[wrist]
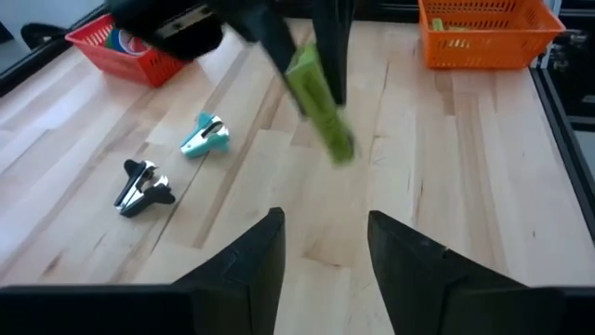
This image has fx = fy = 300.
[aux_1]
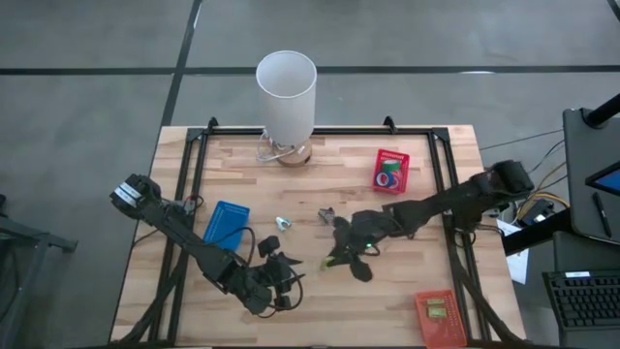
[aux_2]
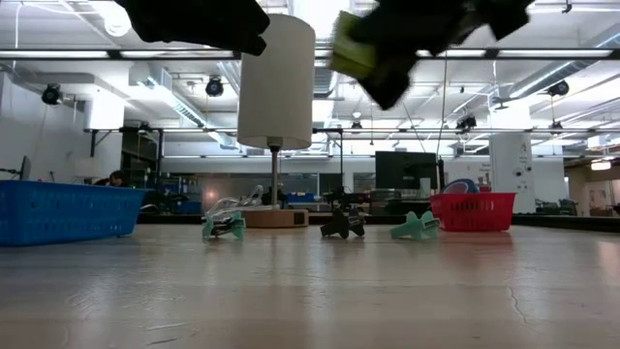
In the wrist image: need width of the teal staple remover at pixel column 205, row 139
About 4.3 cm
